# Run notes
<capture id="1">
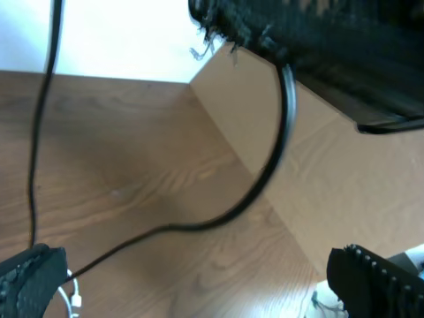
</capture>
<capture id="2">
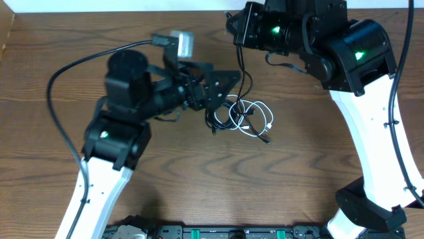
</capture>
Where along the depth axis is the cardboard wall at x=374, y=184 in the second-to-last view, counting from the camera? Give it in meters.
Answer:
0.820 meters
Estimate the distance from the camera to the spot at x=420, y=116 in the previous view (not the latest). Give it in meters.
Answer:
0.084 meters
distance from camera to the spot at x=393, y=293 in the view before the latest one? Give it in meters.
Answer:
0.072 meters
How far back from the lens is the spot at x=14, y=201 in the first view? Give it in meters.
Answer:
0.418 meters
